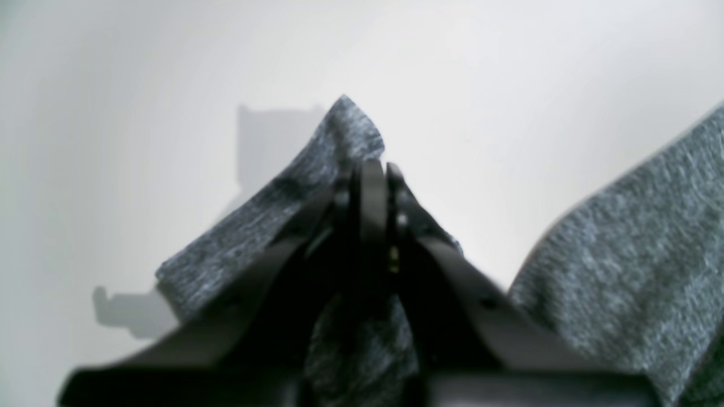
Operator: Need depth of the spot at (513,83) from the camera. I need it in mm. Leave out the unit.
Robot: 120
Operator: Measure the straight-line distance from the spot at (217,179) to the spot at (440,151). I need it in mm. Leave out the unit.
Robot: 87
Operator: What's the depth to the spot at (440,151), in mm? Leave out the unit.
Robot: 122
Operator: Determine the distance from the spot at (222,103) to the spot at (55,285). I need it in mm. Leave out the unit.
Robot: 94
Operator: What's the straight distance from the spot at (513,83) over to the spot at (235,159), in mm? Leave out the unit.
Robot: 112
